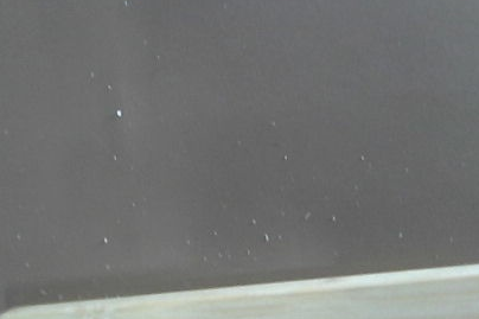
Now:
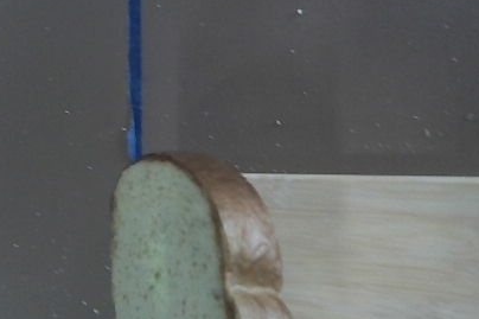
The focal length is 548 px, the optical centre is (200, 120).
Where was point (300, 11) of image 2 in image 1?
[120, 113]
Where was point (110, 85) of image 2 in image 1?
out of view
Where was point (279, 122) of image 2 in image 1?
[102, 239]
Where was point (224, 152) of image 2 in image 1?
[42, 279]
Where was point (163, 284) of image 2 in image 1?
out of view
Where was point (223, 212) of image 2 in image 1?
out of view
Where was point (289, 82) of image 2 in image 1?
[110, 193]
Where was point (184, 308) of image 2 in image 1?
out of view
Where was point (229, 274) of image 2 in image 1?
out of view
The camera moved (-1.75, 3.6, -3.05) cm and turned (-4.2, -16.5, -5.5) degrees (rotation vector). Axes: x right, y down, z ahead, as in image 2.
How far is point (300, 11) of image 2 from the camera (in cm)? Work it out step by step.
In image 1: (120, 113)
Lens distortion: small
Without the rotation = (120, 113) rotated by (4.2, 16.5, 5.5) degrees = (282, 72)
Disparity in y = 72 - 11 = 61 px
Pixels from centre = 72 - 120 = -48 px
Depth = (focal length * move down - pixels from centre * move ahead) / disparity = (548 * 3.6 - (-48) * (-3.05)) / 61 = (1972.8 - 146.4) / 61 = 1826.4 / 61 = 29.9 cm
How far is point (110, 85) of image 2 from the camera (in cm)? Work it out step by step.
In image 1: out of view, so can't triangulate
Depth ≈ 35.9 cm
